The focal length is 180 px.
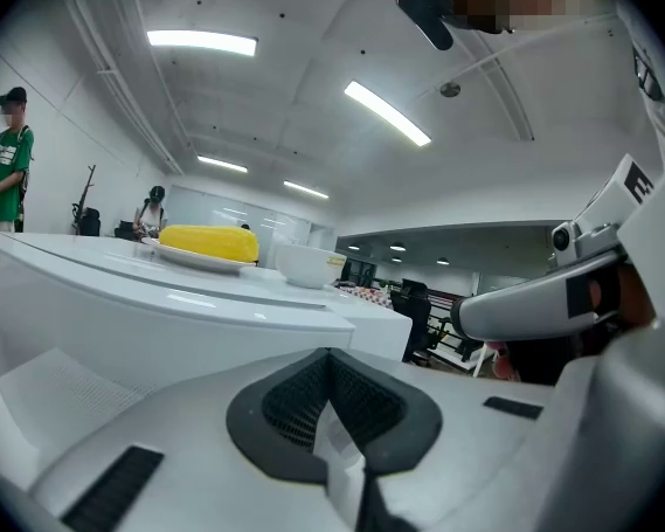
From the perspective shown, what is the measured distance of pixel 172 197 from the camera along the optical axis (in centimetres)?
371.1

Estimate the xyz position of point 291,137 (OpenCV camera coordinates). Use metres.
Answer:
(-0.922, -2.960, 3.469)

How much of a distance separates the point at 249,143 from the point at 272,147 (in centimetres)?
61.8

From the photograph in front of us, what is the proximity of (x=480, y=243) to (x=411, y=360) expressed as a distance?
5.119 metres

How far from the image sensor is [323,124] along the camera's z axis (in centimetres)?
293.3

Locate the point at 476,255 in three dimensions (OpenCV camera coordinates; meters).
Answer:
(4.948, -0.351, 5.160)

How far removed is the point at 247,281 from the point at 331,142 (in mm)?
4313

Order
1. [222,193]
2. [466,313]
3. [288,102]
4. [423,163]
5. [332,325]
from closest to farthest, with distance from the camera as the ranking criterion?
[466,313] → [332,325] → [288,102] → [423,163] → [222,193]

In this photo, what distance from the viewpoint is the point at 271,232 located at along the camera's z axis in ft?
16.553

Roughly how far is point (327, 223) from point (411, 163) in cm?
314.4

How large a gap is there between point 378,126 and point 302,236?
11.973 ft

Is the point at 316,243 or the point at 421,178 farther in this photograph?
the point at 316,243

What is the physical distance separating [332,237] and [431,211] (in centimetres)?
336.3

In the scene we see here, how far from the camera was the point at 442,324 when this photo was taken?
182.9 cm

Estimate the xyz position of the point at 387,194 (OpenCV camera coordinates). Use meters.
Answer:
(1.348, -1.742, 4.060)

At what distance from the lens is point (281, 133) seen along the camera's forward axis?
3.362 metres

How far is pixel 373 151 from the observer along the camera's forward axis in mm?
3507

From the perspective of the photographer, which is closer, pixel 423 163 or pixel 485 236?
pixel 423 163

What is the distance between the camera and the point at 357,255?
6.159 metres

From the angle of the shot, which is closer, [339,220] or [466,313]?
[466,313]

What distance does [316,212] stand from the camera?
553.9 cm

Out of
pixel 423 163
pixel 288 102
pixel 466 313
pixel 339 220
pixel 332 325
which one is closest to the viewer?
pixel 466 313

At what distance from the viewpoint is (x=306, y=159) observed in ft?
14.149
